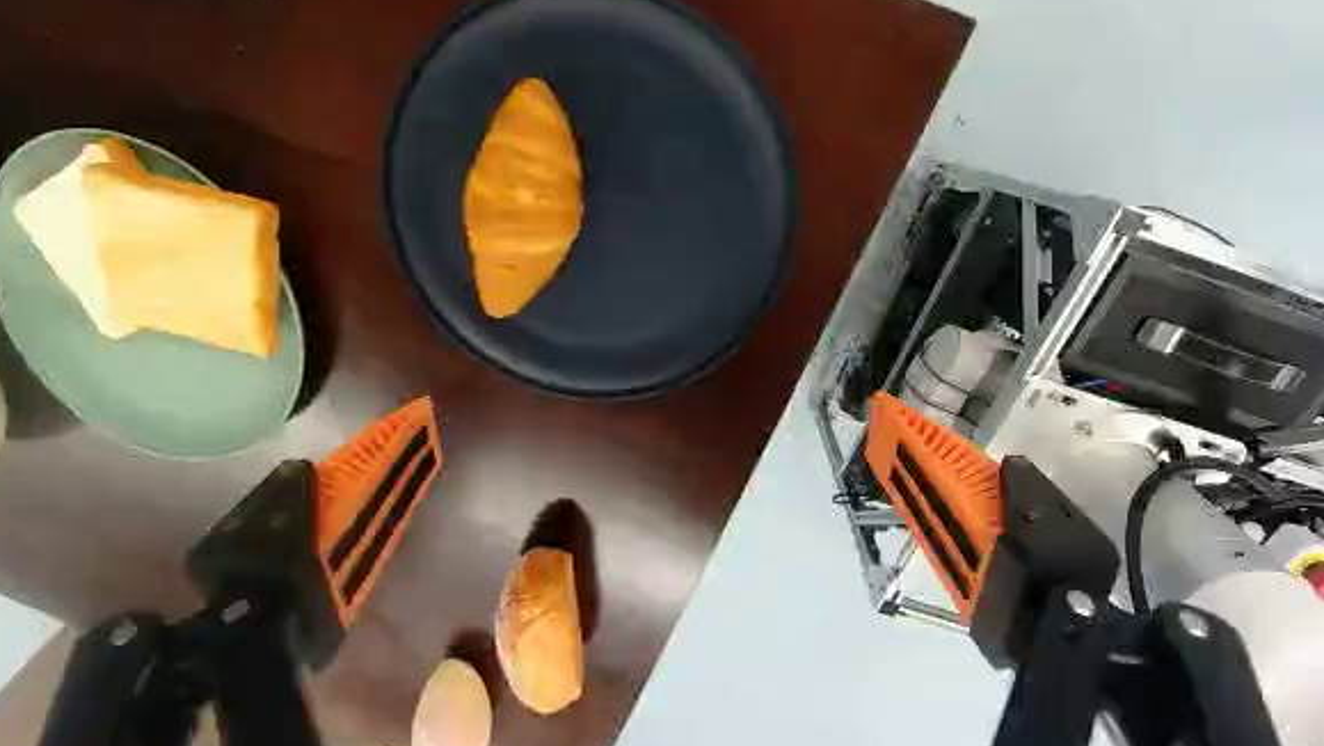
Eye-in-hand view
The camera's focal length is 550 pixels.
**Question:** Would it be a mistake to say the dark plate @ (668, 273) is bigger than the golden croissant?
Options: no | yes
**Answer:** no

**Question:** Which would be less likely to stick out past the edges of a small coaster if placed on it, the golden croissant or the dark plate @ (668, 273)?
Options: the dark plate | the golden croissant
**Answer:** the golden croissant

